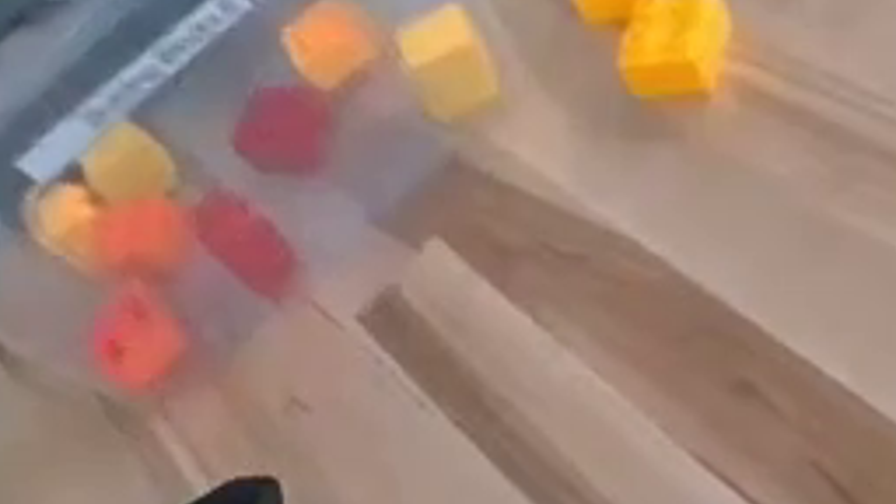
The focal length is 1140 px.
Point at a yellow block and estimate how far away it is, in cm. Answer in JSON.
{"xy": [680, 26], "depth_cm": 40.6}
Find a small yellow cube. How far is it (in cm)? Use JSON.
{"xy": [439, 43], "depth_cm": 41.3}
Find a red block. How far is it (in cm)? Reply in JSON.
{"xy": [239, 236], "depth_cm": 42.2}
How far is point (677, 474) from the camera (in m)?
0.338
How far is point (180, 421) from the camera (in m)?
0.450
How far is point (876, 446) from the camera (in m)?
0.315
